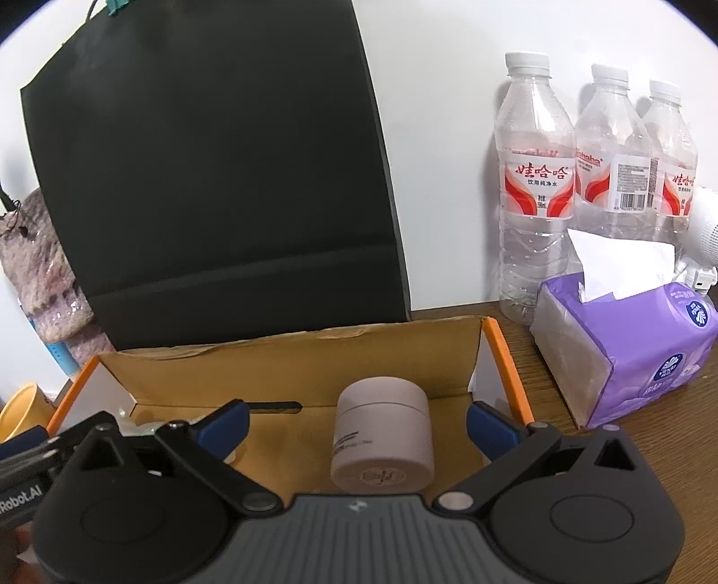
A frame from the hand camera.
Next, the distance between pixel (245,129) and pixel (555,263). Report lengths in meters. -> 0.227 meters or so.
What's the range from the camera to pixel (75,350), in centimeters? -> The camera is 27.1 centimeters from pixel (75,350).
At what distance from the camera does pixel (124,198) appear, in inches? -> Close to 6.2 inches.
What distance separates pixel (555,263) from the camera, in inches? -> It's about 8.7 inches away.
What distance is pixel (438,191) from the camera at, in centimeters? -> That's 26.4 centimeters.
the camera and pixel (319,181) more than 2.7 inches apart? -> Yes.
